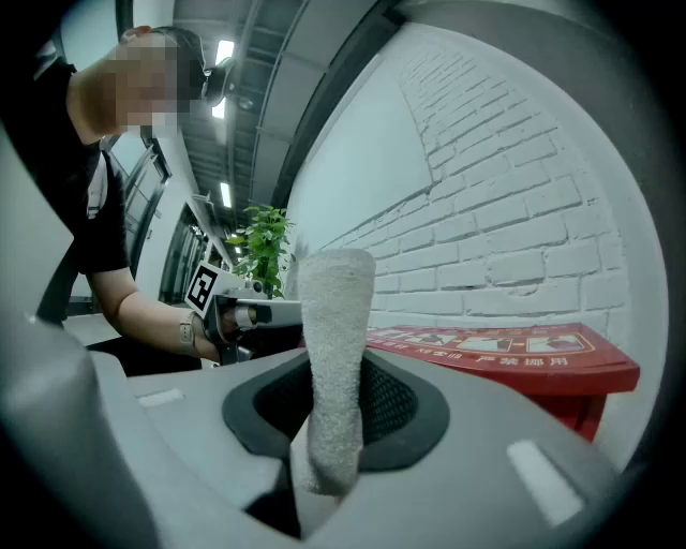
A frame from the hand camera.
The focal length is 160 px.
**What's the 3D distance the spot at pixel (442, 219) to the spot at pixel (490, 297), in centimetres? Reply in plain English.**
The real-world distance between the spot at pixel (442, 219) and the spot at pixel (490, 297) is approximately 23.3 cm.

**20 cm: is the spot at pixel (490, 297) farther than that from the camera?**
yes

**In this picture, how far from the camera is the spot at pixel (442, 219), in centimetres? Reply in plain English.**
Along the camera's viewing axis, the spot at pixel (442, 219) is 38.5 cm out.

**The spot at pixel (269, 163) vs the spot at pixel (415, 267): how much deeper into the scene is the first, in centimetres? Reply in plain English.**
Depth-wise, the spot at pixel (269, 163) exceeds the spot at pixel (415, 267) by 199.1 cm.

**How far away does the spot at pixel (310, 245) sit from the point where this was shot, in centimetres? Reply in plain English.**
The camera is separated from the spot at pixel (310, 245) by 130.1 cm.

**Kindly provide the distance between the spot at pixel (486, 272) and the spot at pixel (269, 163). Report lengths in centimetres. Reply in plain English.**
The spot at pixel (486, 272) and the spot at pixel (269, 163) are 329.3 cm apart.

